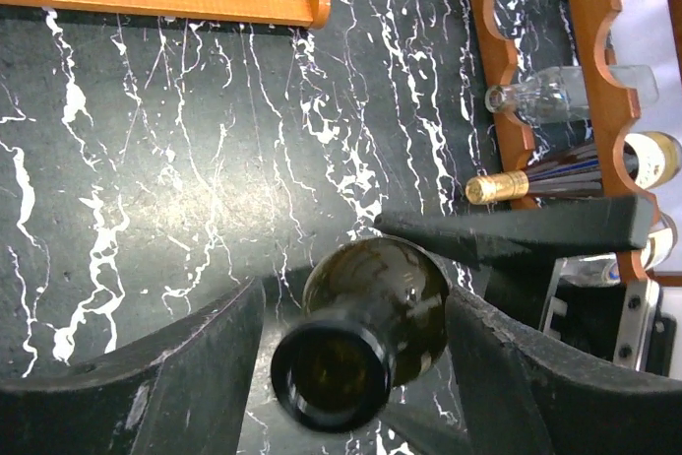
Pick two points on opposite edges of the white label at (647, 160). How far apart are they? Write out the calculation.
Real size ≈ 6.2 cm
Endpoints: (641, 134), (653, 184)
Size in the image = √((653 - 641)² + (184 - 134)²) = 51 px
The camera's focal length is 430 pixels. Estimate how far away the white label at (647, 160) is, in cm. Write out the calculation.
Distance = focal length · real size / size in the image = 430 · 6.2 / 51 = 52.3 cm
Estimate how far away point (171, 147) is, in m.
0.316
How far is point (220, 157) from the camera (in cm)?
33.5
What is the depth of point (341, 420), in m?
0.103
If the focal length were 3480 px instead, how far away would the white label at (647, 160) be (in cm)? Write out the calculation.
Distance = focal length · real size / size in the image = 3480 · 6.2 / 51 = 423.1 cm
